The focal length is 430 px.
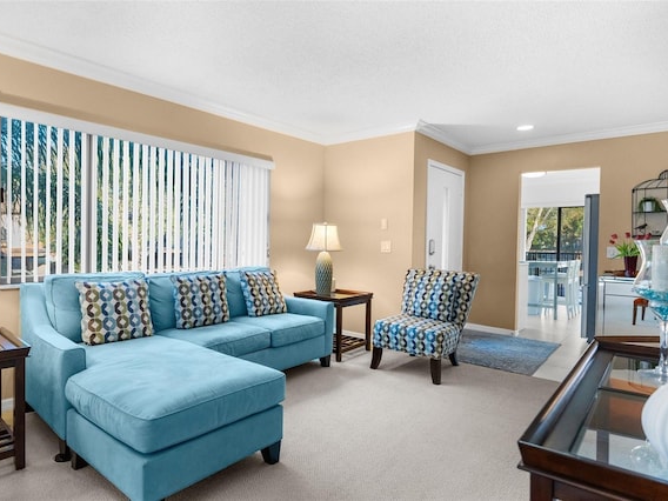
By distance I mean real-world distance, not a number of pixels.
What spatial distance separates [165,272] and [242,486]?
2.18m

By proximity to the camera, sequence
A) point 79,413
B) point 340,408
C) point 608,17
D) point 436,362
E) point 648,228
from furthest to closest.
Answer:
point 648,228, point 436,362, point 340,408, point 608,17, point 79,413

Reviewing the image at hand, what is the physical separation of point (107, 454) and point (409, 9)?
8.55 feet

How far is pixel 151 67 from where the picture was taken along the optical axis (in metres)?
3.10

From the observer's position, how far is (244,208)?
4360 mm

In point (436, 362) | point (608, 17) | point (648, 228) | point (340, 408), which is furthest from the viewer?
point (648, 228)

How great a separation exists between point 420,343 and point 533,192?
5802 mm

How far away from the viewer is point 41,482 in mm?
1948

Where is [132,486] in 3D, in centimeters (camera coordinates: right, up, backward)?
(-80, -94, -167)

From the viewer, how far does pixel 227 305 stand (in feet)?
11.6

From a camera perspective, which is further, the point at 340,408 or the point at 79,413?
the point at 340,408

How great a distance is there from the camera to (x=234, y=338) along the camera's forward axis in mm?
3021

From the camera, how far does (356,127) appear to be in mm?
4748

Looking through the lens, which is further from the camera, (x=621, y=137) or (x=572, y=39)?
(x=621, y=137)

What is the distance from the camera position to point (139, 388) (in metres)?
1.88

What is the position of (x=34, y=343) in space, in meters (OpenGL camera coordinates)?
(-1.72, -0.54, -2.40)

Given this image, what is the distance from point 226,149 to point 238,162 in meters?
0.19

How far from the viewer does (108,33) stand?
2.59 m

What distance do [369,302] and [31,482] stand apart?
10.2ft

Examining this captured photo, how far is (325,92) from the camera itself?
11.8 ft

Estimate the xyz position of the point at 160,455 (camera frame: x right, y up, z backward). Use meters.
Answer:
(-0.70, -0.83, -1.70)

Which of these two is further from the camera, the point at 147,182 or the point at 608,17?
the point at 147,182

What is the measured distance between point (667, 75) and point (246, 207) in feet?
12.0
